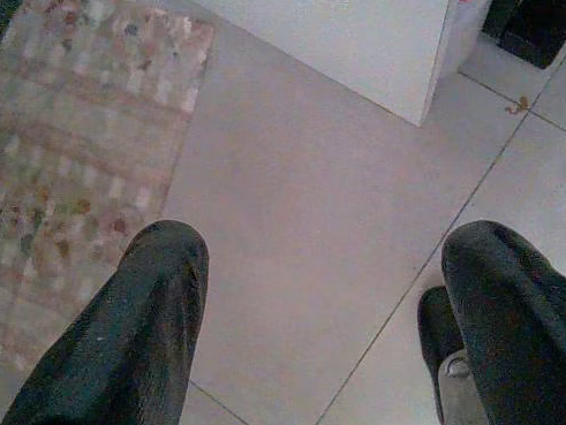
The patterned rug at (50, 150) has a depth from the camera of 74.4 cm.
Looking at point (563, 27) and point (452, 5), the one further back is point (563, 27).
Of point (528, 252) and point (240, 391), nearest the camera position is point (528, 252).
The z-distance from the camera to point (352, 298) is 62.3 cm.
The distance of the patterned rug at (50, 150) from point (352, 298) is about 51.2 cm.
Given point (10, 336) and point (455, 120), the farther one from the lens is point (10, 336).
